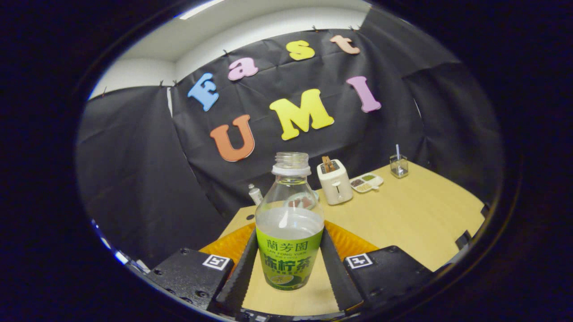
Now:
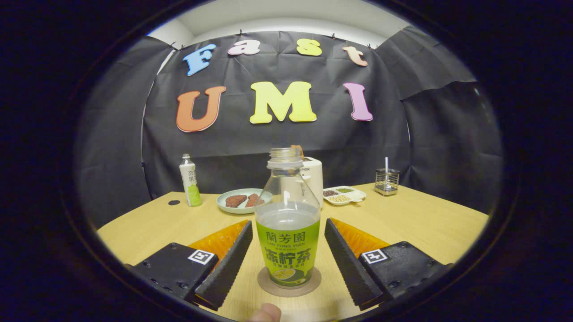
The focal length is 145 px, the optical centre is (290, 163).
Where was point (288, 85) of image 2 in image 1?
[300, 96]
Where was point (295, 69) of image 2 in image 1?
[299, 78]
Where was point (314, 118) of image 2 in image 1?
[332, 121]
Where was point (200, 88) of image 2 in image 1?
[225, 121]
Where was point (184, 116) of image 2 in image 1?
[225, 149]
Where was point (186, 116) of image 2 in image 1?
[227, 149]
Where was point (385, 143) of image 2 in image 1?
[398, 124]
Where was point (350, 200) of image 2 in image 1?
[371, 187]
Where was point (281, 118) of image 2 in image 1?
[306, 129]
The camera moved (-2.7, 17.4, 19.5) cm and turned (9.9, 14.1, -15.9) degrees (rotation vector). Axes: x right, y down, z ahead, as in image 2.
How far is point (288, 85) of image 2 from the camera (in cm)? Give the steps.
In image 1: (300, 96)
Lens distortion: too large to triangulate
Depth by eye ≈ 68.3 cm
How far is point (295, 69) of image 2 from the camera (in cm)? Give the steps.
In image 1: (299, 78)
Lens distortion: too large to triangulate
Depth by eye ≈ 68.1 cm
